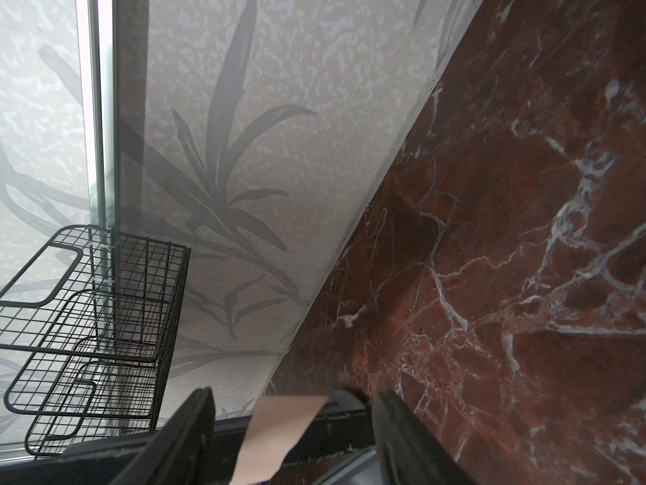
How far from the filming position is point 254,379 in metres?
0.79

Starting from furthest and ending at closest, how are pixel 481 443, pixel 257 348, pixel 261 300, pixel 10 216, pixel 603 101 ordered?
1. pixel 257 348
2. pixel 261 300
3. pixel 10 216
4. pixel 481 443
5. pixel 603 101

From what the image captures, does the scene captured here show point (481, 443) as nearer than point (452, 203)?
Yes

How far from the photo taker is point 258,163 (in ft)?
1.34

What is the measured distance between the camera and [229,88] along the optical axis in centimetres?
33.6

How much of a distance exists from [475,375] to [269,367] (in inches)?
24.20

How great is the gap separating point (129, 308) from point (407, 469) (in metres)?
0.53

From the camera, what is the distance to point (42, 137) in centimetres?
29.6

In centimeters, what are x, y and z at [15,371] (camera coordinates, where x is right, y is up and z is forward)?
(-64.3, -25.2, 49.3)

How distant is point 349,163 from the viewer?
0.45 meters

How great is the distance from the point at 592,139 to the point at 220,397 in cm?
93.6

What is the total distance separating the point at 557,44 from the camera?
0.27m

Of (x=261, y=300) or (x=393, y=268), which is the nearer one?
(x=393, y=268)

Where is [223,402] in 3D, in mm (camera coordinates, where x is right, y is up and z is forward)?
(-319, -476, 834)

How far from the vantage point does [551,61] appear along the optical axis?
269 mm

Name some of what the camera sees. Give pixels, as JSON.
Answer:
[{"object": "pink sticky note", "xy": [279, 433]}]

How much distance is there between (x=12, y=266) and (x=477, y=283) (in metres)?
0.65

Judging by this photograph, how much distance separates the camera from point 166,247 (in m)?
0.42
